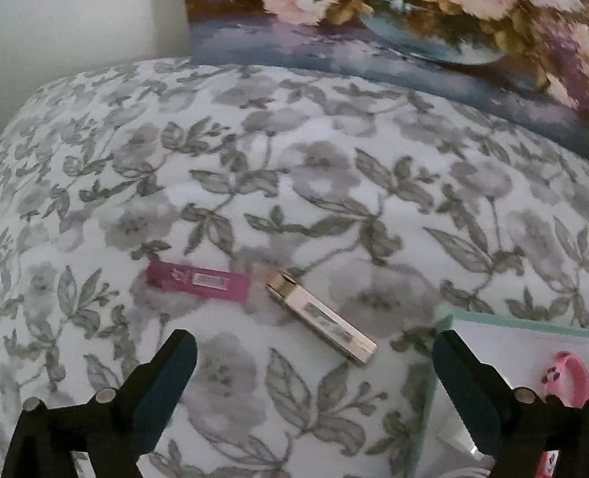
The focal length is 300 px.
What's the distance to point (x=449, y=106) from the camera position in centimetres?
roughly 29 centimeters
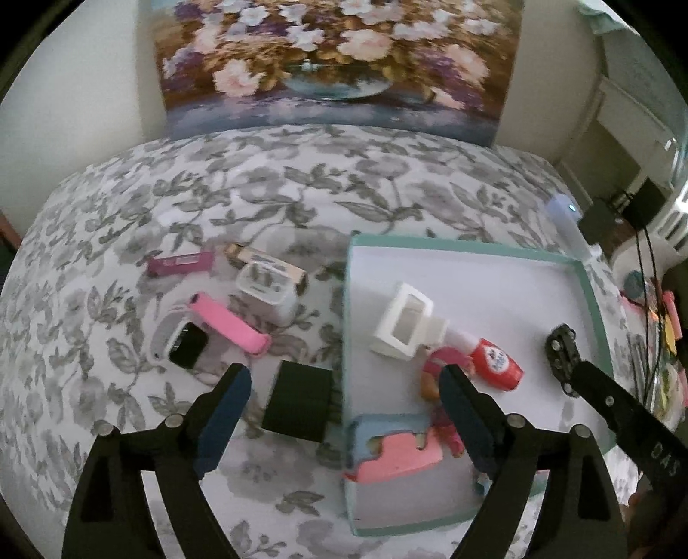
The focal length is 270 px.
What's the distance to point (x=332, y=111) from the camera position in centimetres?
roughly 35 centimeters
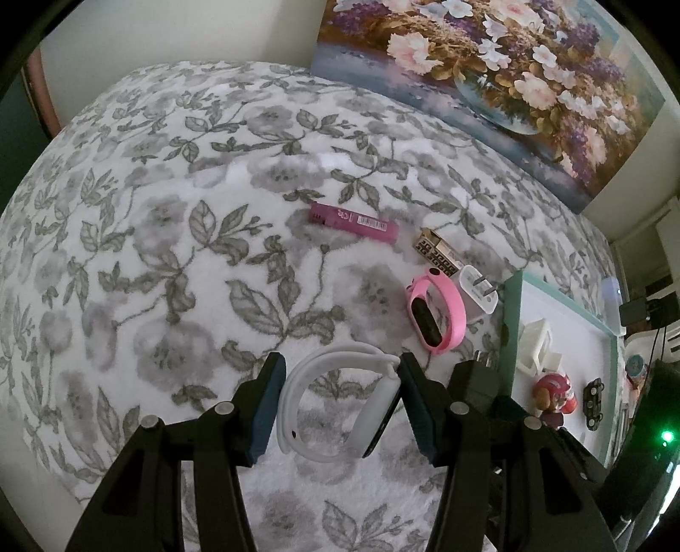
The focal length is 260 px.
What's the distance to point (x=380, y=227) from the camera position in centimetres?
roughly 22 centimeters
